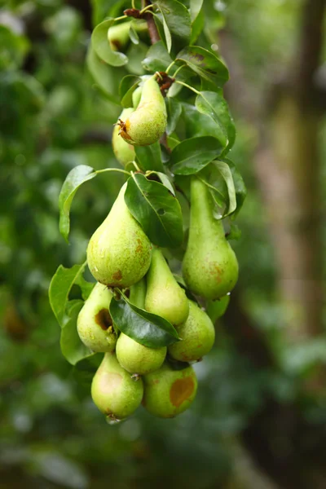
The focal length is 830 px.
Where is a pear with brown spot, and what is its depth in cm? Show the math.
Location: (119, 248)
Edges: (116, 286), (125, 182)
Apparent size = √((125 - 116)² + (286 - 182)²) = 104 px
Actual size ≈ 9.1 cm
Distance from the camera = focal length × actual size / apparent size = 830 × 9.1 / 104 = 72.6 cm
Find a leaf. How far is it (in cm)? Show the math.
Location: (70, 193)
Edges: (60, 232), (82, 165)
Apparent size = √((82 - 60)² + (232 - 165)²) = 71 px
Actual size ≈ 6.8 cm
Distance from the camera = focal length × actual size / apparent size = 830 × 6.8 / 71 = 79.5 cm
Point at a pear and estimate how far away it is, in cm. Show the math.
Location: (207, 248)
Edges: (197, 178), (215, 297)
Apparent size = √((215 - 197)² + (297 - 178)²) = 120 px
Actual size ≈ 11.4 cm
Distance from the camera = focal length × actual size / apparent size = 830 × 11.4 / 120 = 78.8 cm
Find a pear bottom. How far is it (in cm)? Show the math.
Location: (169, 390)
Edges: (144, 407), (195, 373)
Apparent size = √((195 - 144)² + (407 - 373)²) = 61 px
Actual size ≈ 5.7 cm
Distance from the camera = focal length × actual size / apparent size = 830 × 5.7 / 61 = 77.6 cm
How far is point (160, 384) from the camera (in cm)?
77.4
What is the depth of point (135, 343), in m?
0.726
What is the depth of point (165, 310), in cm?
73.7
